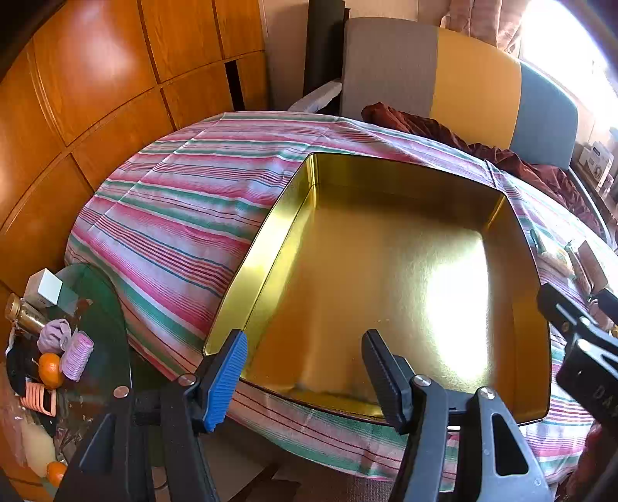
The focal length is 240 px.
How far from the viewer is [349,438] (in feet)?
0.48

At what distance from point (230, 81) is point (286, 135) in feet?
2.52

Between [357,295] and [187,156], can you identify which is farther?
[187,156]

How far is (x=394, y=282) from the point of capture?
22.1 cm

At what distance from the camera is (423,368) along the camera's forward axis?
0.17 metres

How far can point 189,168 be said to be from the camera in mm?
391

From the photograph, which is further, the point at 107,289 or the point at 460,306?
the point at 107,289

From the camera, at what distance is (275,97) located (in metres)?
1.12

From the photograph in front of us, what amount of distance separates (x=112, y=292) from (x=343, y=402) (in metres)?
0.31

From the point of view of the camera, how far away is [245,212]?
0.965 ft

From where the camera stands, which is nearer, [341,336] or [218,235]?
[341,336]

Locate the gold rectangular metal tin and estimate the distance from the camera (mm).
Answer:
(367,278), 227 mm

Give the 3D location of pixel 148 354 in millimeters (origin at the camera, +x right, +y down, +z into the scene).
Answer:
(-170, 92, 206)

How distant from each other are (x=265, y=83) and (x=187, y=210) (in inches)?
45.64

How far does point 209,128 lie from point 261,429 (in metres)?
0.65

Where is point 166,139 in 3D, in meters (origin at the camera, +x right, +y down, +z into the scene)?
(-0.389, -0.368, 0.517)

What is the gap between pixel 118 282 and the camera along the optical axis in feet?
0.77

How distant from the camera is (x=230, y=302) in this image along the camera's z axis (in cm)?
17.3
